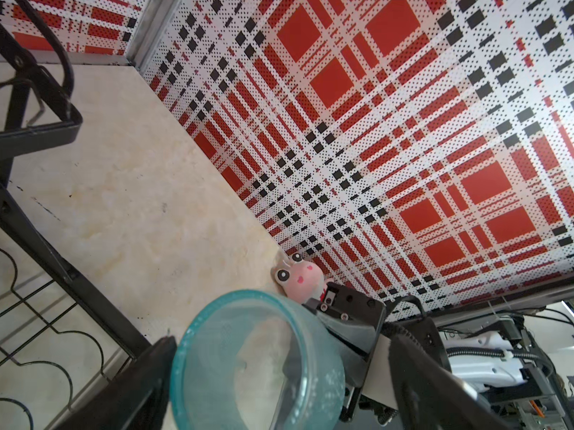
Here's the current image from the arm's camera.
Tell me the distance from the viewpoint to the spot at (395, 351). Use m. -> 0.092 metres from the camera.
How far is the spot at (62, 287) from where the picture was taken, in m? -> 0.281 metres or so.
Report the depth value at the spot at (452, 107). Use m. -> 0.483 metres, roughly.
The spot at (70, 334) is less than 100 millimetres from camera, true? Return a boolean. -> False
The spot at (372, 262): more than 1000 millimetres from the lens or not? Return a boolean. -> False
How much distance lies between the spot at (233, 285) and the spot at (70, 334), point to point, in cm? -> Approximately 26.5 centimetres.
